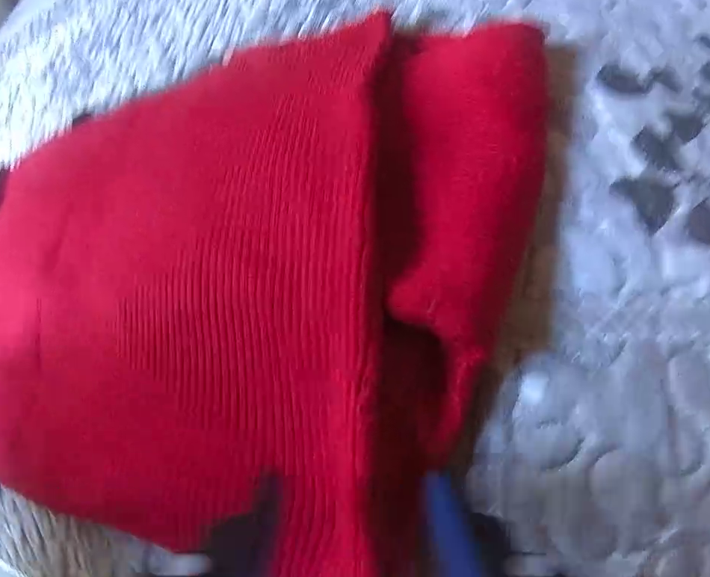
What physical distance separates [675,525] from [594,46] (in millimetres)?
201

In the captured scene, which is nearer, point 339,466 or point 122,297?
point 339,466

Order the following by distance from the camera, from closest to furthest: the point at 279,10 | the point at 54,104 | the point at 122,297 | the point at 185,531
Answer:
the point at 185,531 < the point at 122,297 < the point at 279,10 < the point at 54,104

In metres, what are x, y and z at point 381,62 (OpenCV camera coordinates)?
(0.012, -0.103, 0.191)

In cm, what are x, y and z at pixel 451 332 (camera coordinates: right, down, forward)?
(2.8, 1.2, 13.3)

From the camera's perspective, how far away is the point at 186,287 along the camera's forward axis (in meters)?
0.18

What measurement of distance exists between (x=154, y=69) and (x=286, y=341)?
1.021 feet

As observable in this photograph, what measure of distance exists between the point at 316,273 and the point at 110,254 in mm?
125

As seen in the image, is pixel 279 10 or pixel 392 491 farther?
pixel 279 10

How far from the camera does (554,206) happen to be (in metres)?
0.15

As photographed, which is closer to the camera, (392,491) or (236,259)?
(392,491)

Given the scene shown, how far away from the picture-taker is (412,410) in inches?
5.44

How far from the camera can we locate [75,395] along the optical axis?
188mm

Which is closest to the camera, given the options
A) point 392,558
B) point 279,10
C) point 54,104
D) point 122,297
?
point 392,558

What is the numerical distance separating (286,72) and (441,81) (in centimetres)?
9.2

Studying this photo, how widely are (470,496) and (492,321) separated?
0.06 m

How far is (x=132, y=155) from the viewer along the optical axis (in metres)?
0.25

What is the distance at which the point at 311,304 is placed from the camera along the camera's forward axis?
0.15 m

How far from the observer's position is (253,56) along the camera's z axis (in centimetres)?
25.3

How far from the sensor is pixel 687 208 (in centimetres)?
13.6

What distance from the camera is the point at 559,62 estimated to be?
6.89 inches

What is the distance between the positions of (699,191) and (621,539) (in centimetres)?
12.8

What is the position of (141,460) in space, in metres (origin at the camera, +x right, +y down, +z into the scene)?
(-0.088, 0.067, 0.163)
